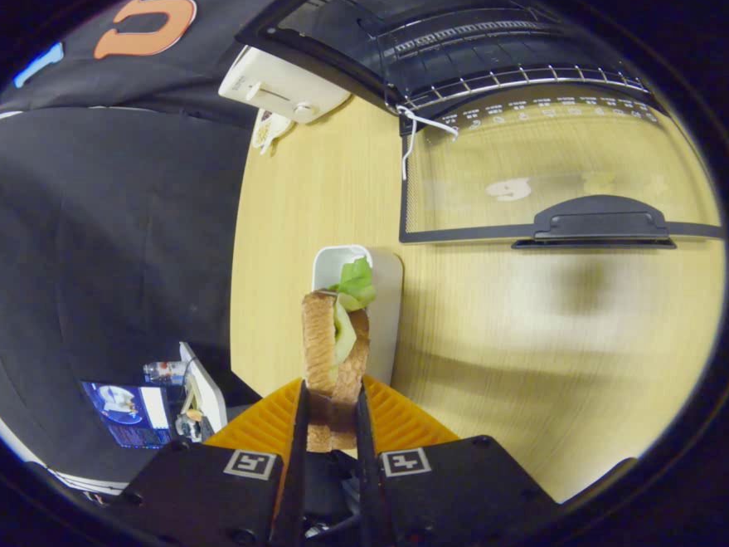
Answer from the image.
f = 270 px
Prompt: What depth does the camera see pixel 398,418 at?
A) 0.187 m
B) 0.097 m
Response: B

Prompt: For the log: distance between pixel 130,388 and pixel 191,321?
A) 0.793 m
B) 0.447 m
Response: B

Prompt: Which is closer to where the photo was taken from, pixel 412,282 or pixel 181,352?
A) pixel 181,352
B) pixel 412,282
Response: B

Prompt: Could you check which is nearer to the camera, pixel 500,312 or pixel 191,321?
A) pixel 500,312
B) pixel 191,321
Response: A

